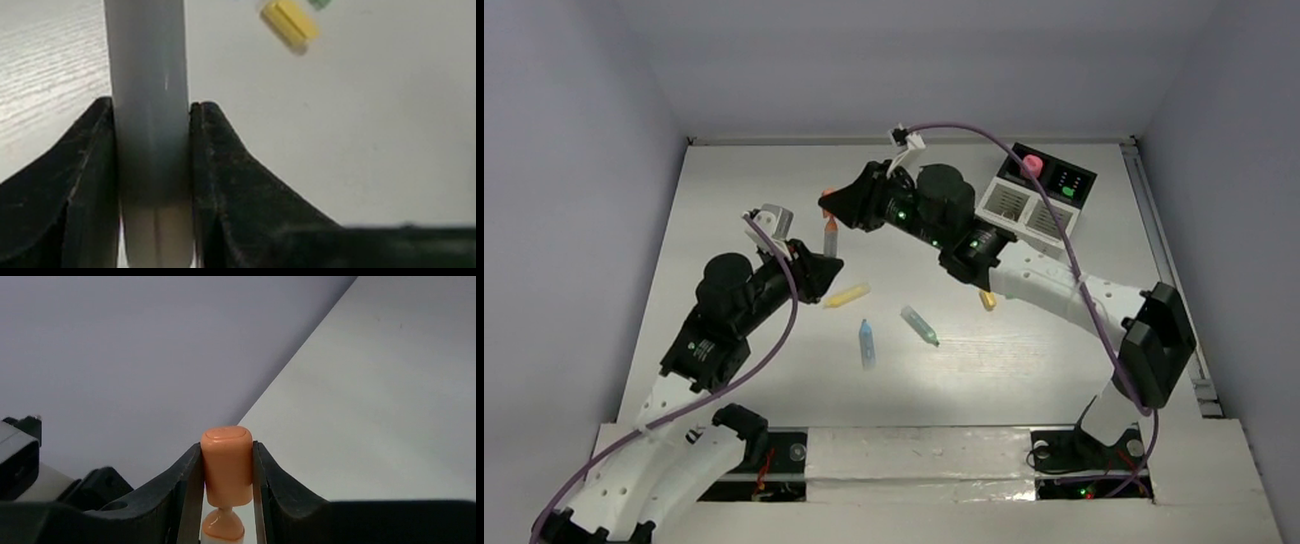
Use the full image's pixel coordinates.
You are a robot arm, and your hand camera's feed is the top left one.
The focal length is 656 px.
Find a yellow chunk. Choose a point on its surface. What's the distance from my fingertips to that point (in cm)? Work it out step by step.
Where the fingertips would meet: pixel (158, 113), depth: about 14.9 cm
Yellow chunk: pixel (289, 19), depth: about 50.7 cm
Forward = object depth - fingertip depth = 50.7 - 14.9 = 35.8 cm
Right of the fingertips: about 8.8 cm
Down from the fingertips: about -3.3 cm
Distance = sqrt(forward^2 + right^2 + down^2) = sqrt(35.8^2 + 8.8^2 + (-3.3)^2) = 37.0 cm
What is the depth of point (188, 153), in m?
0.107
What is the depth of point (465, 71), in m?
0.589
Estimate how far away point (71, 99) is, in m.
0.418
